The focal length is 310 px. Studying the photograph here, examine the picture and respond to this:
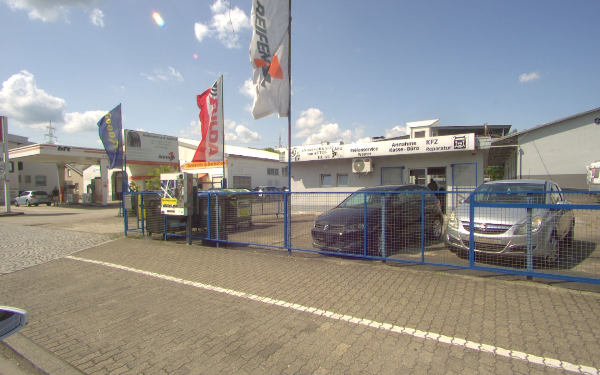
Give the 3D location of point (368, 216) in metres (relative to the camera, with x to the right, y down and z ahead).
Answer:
(1.19, 0.39, 5.38)

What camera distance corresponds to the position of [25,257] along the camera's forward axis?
22.8 feet

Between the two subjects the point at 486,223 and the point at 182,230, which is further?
the point at 182,230

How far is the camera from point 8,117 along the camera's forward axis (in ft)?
65.8

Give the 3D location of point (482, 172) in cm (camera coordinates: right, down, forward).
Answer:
(743, -82, 1254)

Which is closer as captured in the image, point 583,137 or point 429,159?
point 429,159

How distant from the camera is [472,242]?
15.0 ft

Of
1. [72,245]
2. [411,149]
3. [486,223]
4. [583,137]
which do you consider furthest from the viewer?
[583,137]

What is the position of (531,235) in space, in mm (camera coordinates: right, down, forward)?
(3187, 562, 4229)

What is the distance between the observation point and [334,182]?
1604cm

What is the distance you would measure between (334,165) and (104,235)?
10.5m

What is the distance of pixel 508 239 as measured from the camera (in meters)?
5.05

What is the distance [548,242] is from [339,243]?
345cm

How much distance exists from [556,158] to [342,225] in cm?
2956

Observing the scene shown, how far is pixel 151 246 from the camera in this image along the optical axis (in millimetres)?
7575

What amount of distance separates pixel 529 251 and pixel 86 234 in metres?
11.8

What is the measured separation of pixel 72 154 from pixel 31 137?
4567 cm

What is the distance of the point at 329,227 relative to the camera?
628 cm

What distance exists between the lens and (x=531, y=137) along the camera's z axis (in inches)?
1072

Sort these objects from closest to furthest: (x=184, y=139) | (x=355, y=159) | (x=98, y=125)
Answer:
(x=355, y=159) < (x=98, y=125) < (x=184, y=139)

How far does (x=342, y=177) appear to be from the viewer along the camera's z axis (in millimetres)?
16062

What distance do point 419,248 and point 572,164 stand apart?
91.7 ft

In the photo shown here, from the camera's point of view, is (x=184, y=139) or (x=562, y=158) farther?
(x=184, y=139)
